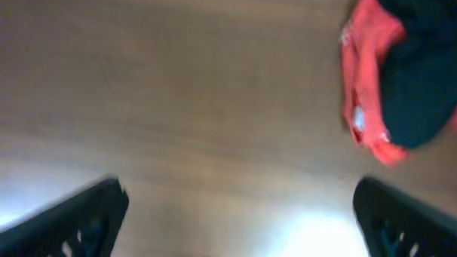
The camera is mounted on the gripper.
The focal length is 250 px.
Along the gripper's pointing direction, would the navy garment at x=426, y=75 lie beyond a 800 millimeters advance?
nope
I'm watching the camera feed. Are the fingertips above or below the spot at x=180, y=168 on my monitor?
below
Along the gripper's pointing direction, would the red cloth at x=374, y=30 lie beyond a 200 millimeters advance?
yep
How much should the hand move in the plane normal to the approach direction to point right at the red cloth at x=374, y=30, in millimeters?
right by 227 millimeters; up by 49 millimeters
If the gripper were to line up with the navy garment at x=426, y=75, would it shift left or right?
right
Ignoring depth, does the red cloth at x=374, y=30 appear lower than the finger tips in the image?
nope
